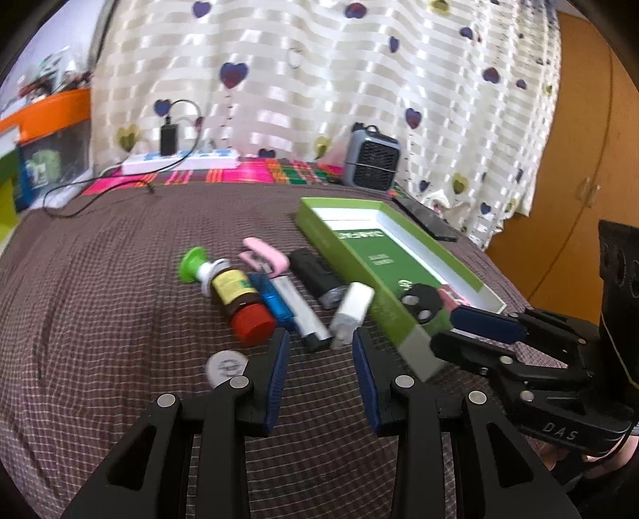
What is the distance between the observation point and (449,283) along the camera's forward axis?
287 mm

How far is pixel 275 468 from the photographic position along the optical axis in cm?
10.4

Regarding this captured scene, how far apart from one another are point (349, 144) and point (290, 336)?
407 mm

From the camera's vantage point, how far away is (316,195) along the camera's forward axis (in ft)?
1.380

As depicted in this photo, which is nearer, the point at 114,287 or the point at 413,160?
the point at 114,287

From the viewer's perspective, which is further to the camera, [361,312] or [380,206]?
[380,206]

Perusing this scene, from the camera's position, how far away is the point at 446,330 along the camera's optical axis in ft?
0.419

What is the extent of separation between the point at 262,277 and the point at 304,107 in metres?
0.490

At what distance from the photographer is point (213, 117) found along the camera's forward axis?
17.42 inches

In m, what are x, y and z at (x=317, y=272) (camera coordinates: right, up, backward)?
(-0.001, -0.002, -0.220)

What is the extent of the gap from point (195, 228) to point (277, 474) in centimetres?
26.2

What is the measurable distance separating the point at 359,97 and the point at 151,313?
2.015 ft

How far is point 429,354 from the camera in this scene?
16.2 centimetres

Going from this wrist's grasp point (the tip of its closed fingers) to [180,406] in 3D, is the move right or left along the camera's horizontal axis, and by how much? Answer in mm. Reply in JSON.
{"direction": "left", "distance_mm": 46}

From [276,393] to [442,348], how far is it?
100 mm

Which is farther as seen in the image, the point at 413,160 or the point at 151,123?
the point at 413,160

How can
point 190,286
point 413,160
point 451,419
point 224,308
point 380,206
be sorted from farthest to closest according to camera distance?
point 413,160 → point 380,206 → point 190,286 → point 224,308 → point 451,419

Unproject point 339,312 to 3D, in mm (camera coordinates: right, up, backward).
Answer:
(15, -30, -175)

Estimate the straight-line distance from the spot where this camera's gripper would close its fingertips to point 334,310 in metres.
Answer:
0.085

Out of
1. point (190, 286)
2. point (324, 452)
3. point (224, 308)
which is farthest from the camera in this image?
point (190, 286)

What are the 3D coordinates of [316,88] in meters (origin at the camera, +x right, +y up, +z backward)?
(-0.005, 0.433, -0.465)

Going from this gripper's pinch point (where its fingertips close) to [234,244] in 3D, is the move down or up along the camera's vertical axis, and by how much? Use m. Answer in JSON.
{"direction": "up", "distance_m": 0.064}

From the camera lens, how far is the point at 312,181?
0.483 m

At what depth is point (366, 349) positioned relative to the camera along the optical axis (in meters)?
0.098

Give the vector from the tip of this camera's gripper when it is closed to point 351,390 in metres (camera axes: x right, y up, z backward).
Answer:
(0.023, -0.049, -0.028)

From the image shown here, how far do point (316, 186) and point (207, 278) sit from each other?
34.3 centimetres

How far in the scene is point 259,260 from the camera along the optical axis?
8.95 inches
